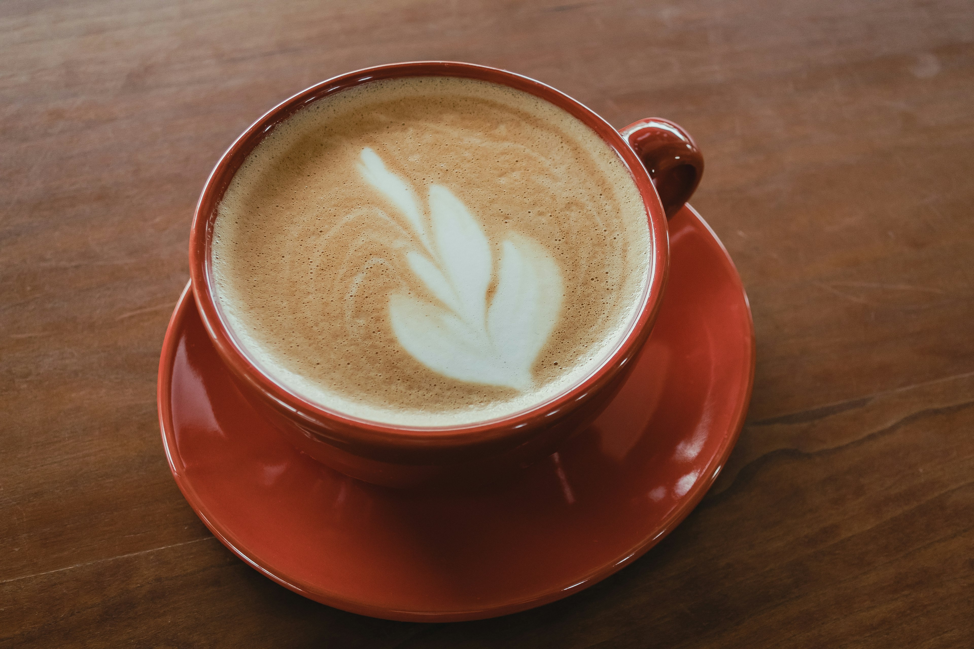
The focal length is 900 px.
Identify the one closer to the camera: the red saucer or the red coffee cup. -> red coffee cup
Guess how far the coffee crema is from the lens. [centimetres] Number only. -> 23.5
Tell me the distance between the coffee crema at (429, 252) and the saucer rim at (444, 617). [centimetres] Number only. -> 9.1
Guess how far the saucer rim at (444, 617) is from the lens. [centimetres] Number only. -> 20.8
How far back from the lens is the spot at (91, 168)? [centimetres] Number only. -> 29.9
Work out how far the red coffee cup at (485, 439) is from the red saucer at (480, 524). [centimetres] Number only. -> 4.0
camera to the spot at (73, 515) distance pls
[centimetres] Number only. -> 23.4
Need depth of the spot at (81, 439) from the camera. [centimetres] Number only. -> 24.6
